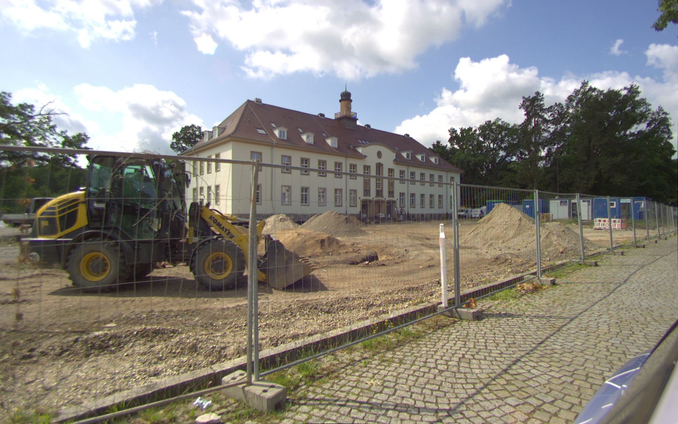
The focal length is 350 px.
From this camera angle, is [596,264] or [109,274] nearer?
[109,274]

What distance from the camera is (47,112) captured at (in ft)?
161

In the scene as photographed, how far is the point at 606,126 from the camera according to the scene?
61.0m

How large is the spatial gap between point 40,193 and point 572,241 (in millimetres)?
17654

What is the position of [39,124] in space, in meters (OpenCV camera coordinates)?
(-42.45, -11.59, 50.40)

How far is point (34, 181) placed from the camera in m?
2.22

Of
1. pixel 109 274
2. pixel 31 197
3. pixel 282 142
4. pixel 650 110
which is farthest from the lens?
pixel 650 110

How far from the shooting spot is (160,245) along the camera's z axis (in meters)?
6.84

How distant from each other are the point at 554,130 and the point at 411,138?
26.2 meters

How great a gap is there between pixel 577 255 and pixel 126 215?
12.1 meters

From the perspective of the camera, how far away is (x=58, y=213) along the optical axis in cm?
648

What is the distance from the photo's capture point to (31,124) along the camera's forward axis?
4976cm

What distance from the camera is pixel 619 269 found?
343 inches

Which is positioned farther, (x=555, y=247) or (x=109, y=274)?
(x=555, y=247)

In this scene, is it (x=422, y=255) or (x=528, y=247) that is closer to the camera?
(x=422, y=255)

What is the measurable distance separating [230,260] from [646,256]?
41.5 ft

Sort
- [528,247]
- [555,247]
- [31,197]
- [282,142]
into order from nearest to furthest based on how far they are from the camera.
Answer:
[31,197] < [555,247] < [528,247] < [282,142]

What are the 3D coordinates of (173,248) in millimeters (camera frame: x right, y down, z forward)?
(-3383, 815, 7357)

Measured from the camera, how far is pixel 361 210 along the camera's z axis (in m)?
53.3

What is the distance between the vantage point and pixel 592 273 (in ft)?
27.4

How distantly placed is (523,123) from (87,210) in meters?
76.5

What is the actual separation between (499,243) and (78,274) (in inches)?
650

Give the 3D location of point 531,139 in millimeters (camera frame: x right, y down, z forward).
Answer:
(37924, -12597, 67264)
